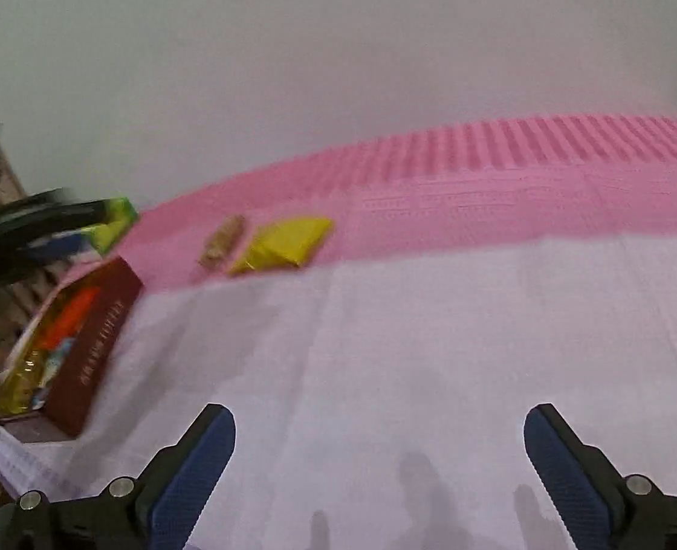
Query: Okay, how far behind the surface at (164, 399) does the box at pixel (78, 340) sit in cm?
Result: It's 4.2 cm farther away.
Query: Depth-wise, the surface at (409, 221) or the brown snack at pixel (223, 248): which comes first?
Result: The surface at (409, 221) is nearer.
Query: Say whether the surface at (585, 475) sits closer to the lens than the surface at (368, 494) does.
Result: yes
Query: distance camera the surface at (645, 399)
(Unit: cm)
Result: 14.0 cm, roughly.
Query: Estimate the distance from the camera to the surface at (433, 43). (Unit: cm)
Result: Estimated at 42.1 cm.
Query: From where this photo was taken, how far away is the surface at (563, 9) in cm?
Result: Depth: 32.9 cm.
